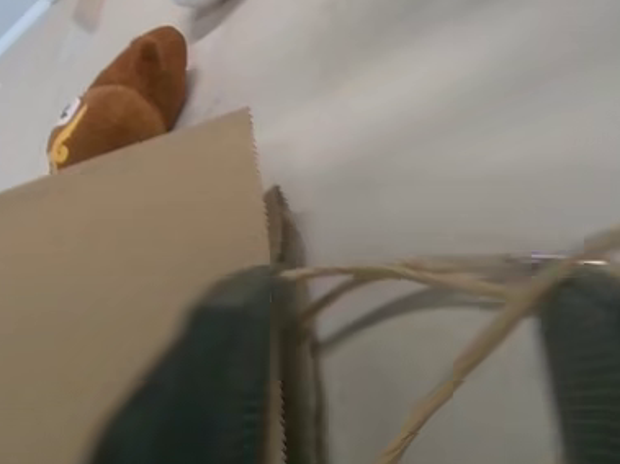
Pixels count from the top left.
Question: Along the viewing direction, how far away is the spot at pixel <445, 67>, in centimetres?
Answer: 21.8 cm

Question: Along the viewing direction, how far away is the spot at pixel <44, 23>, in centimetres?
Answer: 74.0 cm

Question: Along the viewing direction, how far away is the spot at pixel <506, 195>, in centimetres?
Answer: 17.1 cm

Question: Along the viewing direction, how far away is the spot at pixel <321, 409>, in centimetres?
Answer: 17.3 cm

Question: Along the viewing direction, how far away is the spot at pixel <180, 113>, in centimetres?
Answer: 34.9 cm

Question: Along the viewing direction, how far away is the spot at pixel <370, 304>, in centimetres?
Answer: 18.3 cm

